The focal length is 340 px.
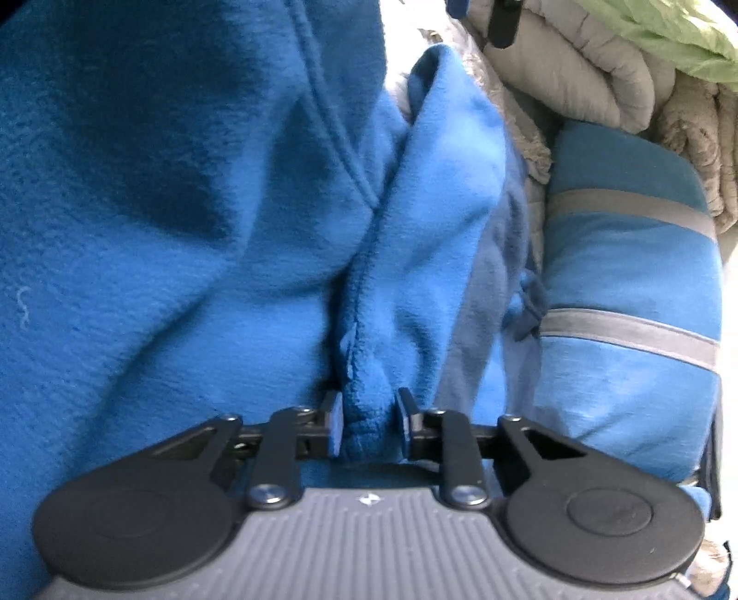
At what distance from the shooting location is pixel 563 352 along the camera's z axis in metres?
0.381

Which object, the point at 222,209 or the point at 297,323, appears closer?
the point at 222,209

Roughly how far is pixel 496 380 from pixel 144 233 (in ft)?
0.946

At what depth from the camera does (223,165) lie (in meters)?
0.081

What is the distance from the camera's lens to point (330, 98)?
0.104 meters

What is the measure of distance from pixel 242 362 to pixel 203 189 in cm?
6.7

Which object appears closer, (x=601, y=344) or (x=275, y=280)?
(x=275, y=280)

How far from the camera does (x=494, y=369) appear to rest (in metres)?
0.289

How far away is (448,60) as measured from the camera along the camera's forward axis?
0.199 metres

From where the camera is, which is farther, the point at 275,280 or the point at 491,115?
the point at 491,115

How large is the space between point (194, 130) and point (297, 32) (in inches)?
1.55

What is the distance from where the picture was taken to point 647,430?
11.60 inches

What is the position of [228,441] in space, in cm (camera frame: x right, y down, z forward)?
(-3.4, 3.2, 7.6)

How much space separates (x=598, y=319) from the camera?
1.202 ft

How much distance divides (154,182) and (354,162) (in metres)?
0.088

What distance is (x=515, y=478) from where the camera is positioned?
6.8cm

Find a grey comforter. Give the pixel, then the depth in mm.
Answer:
(576, 69), 358 mm

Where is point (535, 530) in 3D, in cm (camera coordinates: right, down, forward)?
(2.8, 3.6, 4.3)
